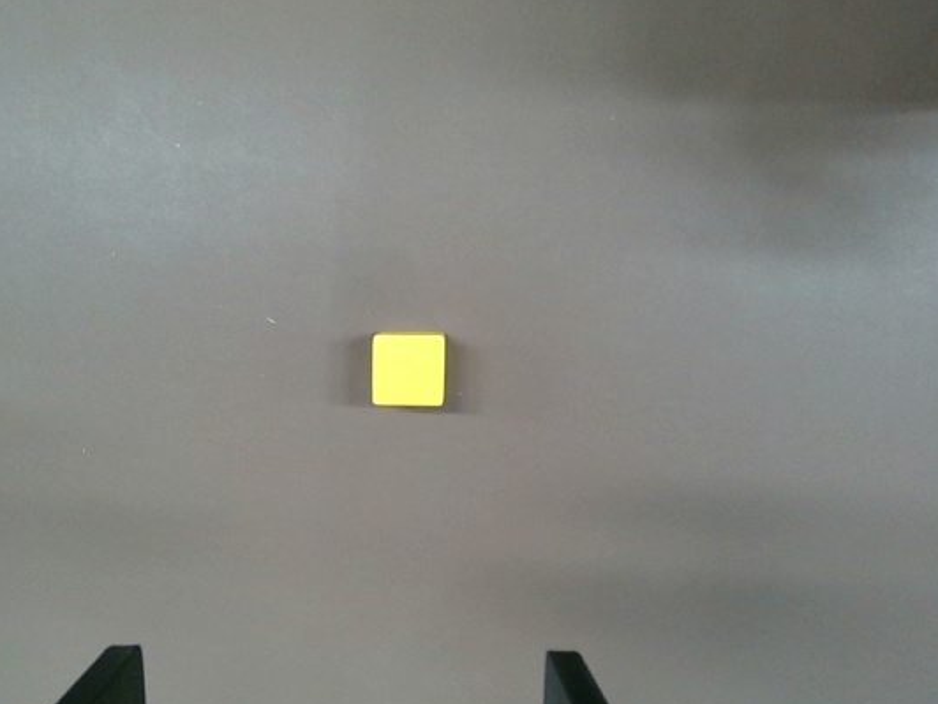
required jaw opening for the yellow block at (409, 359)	5.0cm.
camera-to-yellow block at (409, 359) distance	47.1cm.
